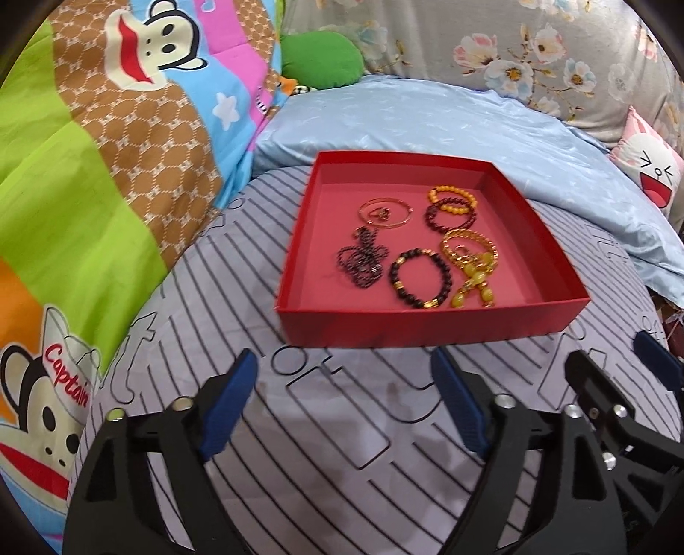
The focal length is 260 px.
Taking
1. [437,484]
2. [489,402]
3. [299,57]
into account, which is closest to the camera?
[489,402]

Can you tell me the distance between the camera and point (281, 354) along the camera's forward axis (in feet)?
0.602

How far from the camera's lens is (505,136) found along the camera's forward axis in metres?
0.434

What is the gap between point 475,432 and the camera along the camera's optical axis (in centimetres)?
6.1

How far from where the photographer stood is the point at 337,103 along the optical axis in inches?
21.43

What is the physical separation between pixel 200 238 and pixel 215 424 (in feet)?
0.871

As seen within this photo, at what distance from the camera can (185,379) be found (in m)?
0.166

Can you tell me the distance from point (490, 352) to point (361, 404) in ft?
0.348

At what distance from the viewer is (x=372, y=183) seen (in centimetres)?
33.5

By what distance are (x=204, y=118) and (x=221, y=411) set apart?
1.144 feet

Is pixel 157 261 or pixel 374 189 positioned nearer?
pixel 157 261

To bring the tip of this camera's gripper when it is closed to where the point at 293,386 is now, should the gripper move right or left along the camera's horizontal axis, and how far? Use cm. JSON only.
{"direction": "left", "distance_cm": 3.3}

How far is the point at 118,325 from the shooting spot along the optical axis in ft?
0.613

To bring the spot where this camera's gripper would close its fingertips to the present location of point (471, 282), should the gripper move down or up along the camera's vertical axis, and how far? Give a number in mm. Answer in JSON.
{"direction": "up", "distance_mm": 30}

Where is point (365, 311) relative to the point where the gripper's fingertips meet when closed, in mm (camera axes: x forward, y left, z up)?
(16, -13, 16)

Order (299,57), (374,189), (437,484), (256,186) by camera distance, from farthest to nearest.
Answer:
(299,57)
(256,186)
(374,189)
(437,484)

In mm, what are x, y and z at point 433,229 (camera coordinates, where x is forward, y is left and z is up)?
(270, -100, 53)

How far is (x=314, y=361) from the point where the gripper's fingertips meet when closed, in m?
0.058

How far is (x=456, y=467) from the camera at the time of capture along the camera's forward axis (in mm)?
123

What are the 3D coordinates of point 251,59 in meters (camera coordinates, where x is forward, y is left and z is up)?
(0.355, 0.176, 0.423)

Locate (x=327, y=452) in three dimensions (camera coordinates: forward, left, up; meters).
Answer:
(0.137, 0.009, -0.108)

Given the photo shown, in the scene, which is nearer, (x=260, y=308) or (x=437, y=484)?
(x=437, y=484)

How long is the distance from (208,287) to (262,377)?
108 millimetres

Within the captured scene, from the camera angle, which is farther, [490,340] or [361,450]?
[490,340]

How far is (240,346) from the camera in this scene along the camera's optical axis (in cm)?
18.7

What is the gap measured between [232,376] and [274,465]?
0.094 metres

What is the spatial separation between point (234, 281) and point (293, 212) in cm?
11.6
